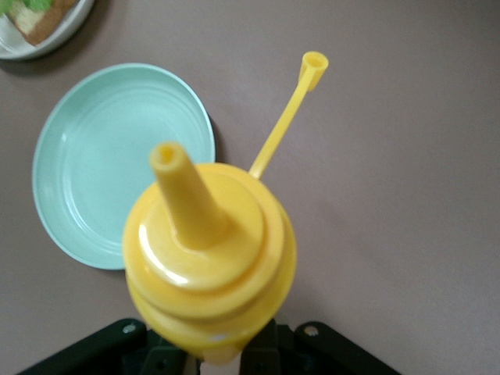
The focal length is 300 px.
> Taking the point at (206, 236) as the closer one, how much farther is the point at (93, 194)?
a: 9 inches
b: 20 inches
a
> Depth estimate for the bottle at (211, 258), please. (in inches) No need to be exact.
3 inches
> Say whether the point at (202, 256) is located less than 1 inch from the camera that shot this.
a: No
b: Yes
a
